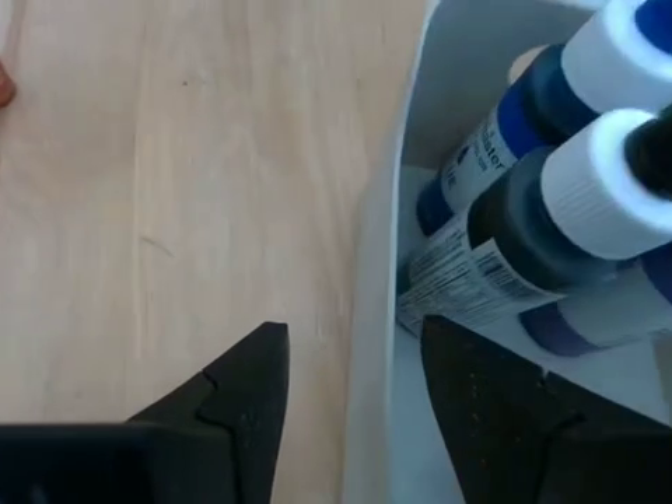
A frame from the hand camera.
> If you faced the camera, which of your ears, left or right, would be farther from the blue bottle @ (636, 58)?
Right.
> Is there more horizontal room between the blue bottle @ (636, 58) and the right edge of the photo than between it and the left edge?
No.
